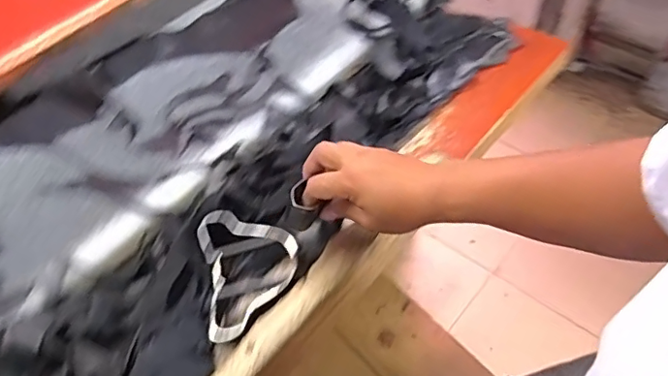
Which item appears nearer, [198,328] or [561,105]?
[198,328]

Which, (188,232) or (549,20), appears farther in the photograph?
(549,20)

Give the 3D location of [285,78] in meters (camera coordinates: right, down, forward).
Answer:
(-0.065, -0.147, 0.739)

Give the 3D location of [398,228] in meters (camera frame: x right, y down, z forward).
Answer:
(0.057, 0.035, 0.479)

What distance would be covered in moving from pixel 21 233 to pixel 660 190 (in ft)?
1.990

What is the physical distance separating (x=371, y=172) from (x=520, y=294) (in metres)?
1.302

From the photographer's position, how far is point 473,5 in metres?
2.331

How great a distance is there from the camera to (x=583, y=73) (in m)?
2.250

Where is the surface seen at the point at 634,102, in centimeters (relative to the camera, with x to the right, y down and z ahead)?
(116.9, -33.4, 211.5)

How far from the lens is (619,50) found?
7.144 ft

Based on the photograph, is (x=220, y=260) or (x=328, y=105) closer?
(x=220, y=260)

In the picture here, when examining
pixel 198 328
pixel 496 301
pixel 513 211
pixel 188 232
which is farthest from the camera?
pixel 496 301

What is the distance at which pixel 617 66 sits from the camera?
7.304ft

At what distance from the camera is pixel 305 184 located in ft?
1.677

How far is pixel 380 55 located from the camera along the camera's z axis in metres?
0.736

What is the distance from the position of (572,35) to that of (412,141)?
190.4 centimetres

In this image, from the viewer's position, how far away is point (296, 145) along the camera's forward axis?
0.645 meters

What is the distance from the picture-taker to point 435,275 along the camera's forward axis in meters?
1.667

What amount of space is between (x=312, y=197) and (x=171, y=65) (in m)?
0.387

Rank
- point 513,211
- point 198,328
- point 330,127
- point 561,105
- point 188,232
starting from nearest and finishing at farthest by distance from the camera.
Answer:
point 513,211, point 198,328, point 188,232, point 330,127, point 561,105

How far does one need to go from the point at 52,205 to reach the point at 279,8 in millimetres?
451

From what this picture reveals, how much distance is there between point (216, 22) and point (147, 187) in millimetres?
324

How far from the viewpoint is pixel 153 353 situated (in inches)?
19.48
